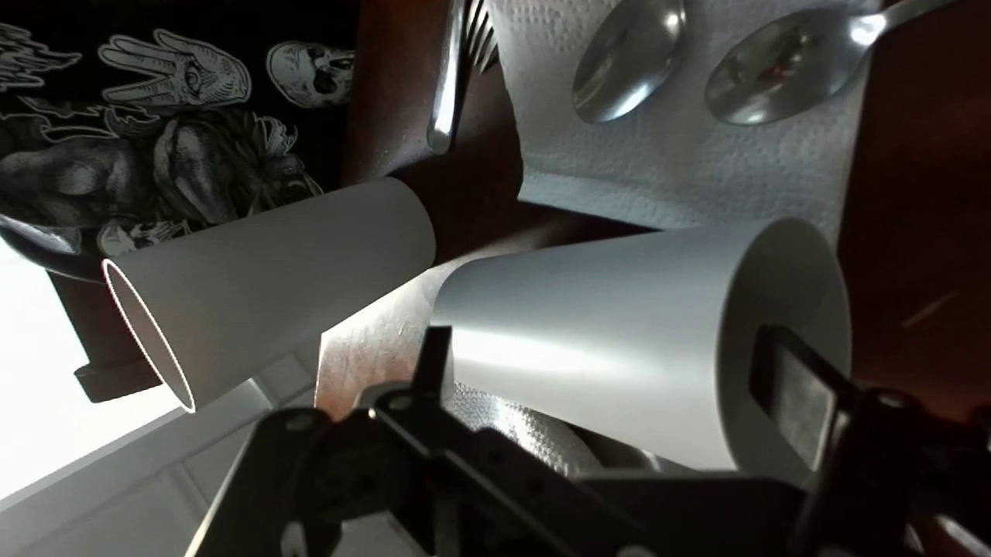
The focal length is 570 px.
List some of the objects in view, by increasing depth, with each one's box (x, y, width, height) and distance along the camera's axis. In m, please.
metal spoon: [705, 0, 250, 125]; 0.171 m
metal spoon: [572, 0, 114, 123]; 0.208 m
white paper towel: [490, 0, 377, 241]; 0.229 m
metal fork: [427, 0, 71, 154]; 0.275 m
black printed cloth: [0, 0, 358, 280]; 0.370 m

